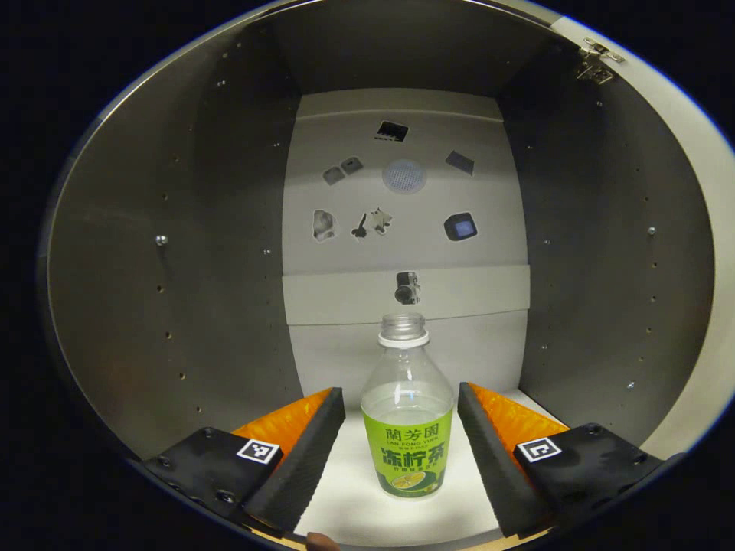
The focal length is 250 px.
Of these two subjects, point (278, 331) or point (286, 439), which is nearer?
point (286, 439)

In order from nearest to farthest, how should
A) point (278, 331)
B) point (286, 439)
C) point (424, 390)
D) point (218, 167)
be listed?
point (286, 439)
point (424, 390)
point (218, 167)
point (278, 331)

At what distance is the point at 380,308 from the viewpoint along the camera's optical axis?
0.329 m

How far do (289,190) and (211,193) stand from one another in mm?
180

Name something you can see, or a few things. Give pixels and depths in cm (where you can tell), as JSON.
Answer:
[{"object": "bottle", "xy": [407, 428], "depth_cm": 12.0}, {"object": "cabinet back panel", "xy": [405, 191], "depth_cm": 33.2}, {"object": "white cabinet floor", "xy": [347, 490]}]

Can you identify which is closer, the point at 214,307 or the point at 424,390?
the point at 424,390

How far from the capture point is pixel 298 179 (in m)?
0.337

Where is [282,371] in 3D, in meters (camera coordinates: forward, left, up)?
(0.291, 0.118, -0.143)

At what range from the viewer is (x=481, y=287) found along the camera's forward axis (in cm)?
32.1

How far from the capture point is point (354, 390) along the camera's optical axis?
0.335m

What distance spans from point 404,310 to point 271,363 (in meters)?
0.192

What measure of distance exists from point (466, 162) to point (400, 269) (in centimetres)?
22.3

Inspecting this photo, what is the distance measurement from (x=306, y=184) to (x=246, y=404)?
1.090ft

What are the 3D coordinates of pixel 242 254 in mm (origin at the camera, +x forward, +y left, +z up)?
(232, 131, 25)

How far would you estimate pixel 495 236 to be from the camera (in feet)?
1.061

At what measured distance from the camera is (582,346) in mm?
188

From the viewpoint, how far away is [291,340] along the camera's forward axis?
33.8 cm

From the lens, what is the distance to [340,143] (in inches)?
13.20
